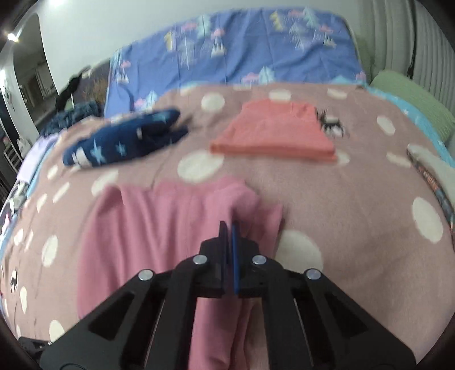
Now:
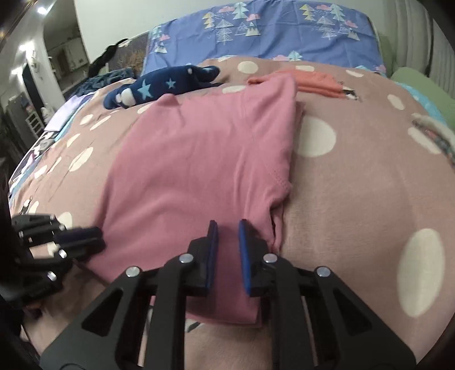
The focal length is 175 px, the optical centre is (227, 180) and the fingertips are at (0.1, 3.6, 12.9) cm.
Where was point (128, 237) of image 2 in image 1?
out of view
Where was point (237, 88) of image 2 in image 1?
[195, 163]
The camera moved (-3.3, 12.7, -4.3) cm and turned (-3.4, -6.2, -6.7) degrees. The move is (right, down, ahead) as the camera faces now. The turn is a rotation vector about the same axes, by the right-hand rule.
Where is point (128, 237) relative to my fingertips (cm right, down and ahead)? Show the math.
Same point in image 1: out of view, so can't triangulate
Depth ≈ 12.8 cm
Right of the camera ≈ -8.6 cm
Down from the camera ≈ 4.9 cm
From the fingertips = (right, down, depth) − fingertips = (-8.6, 4.9, 12.8) − (0.1, 3.6, 12.9) = (-8.7, 1.3, -0.1) cm
If I closed now, would that point be between the fingertips? no
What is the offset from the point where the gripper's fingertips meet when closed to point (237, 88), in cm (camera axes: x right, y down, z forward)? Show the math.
Same point in image 1: (195, 163)
Lens distortion: too large to triangulate
Depth ≈ 29.5 cm
Right of the camera ≈ 1.8 cm
Down from the camera ≈ -17.3 cm
From the fingertips = (right, down, depth) − fingertips = (1.8, -17.3, 29.5) − (0.1, 3.6, 12.9) = (1.7, -20.9, 16.6) cm
If I closed now, would that point be between the fingertips? no
